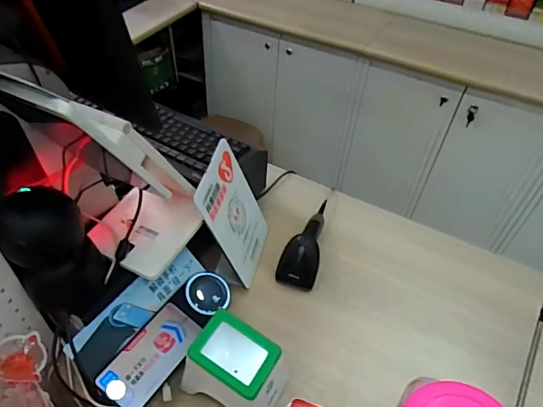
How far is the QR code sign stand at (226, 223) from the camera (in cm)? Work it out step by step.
Endpoints: (221, 139), (249, 288)
Actual size ~ 24.7 cm
Size in pixels = sqrt((249 - 221)**2 + (288 - 139)**2) = 152 px
Focal length ~ 440 px
Distance from the camera = focal length * actual size / size in pixels = 440 * 24.7 / 152 = 71.5 cm
